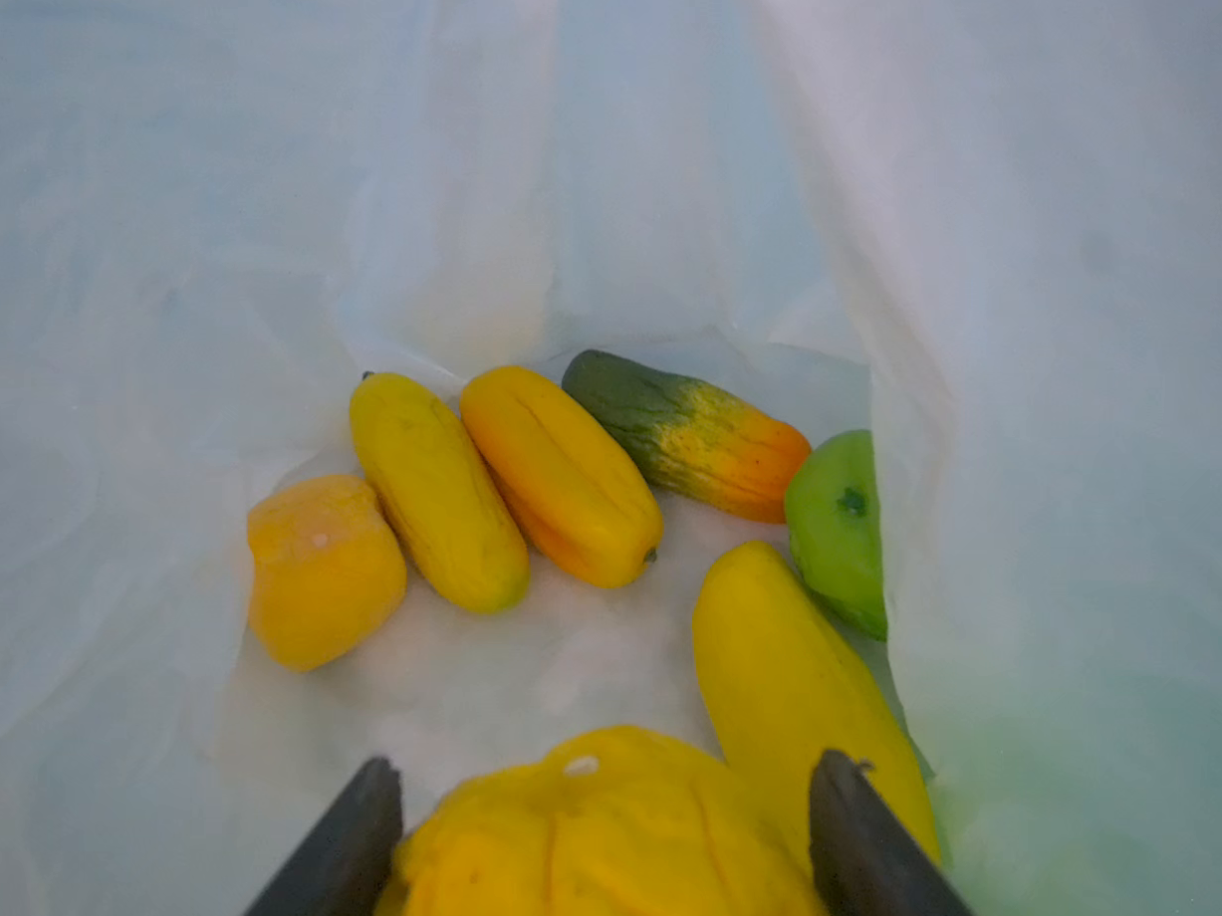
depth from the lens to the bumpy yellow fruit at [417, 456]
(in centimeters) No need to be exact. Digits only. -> 28
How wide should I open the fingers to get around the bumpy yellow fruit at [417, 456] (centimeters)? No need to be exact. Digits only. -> 4
